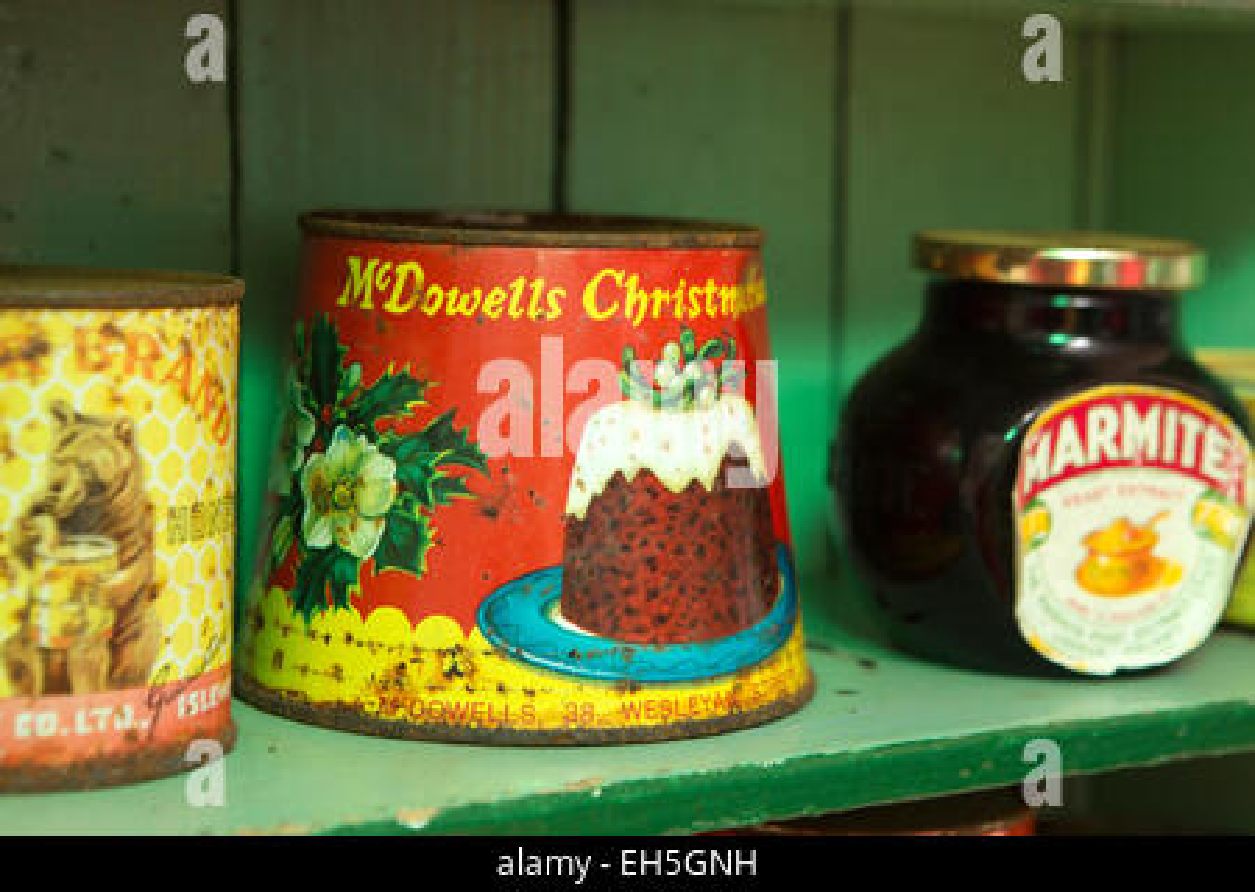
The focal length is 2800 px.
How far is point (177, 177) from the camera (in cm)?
69.5
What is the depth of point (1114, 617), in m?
0.695
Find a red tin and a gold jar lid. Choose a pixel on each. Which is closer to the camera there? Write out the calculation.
Red tin: pixel (528, 486), depth ≈ 62.3 cm
Gold jar lid: pixel (1061, 257), depth ≈ 69.0 cm
Comparison: 62.3 < 69.0
Closer to the camera: red tin
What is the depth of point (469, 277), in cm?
62.0
